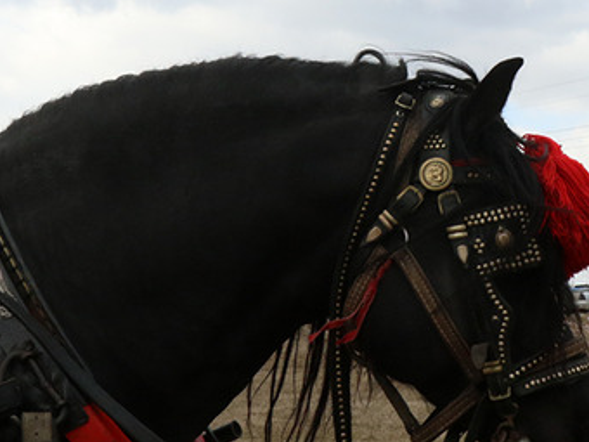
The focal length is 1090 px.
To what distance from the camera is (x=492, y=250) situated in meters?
2.17

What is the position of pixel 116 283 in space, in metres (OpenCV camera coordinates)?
(-0.36, 0.13, 2.23)

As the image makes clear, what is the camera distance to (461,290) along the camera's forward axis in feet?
7.17

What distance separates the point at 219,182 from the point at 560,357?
31.2 inches

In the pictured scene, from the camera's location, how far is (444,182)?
218 centimetres

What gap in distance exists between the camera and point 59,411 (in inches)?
80.6

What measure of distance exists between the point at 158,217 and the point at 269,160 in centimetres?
25

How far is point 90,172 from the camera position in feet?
7.49

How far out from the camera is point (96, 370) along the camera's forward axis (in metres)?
2.22

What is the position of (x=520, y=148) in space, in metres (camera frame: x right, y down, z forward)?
(0.48, -0.15, 2.30)

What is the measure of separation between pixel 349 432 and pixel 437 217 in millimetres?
518

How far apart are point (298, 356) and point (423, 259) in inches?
21.2

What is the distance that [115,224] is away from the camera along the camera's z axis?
88.3 inches

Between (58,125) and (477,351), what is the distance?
99cm

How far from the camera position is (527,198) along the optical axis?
2.20 m

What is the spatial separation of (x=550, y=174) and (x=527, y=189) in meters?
0.07

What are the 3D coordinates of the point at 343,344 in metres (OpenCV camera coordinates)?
(0.10, 0.25, 2.24)

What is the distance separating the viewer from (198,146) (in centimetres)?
227
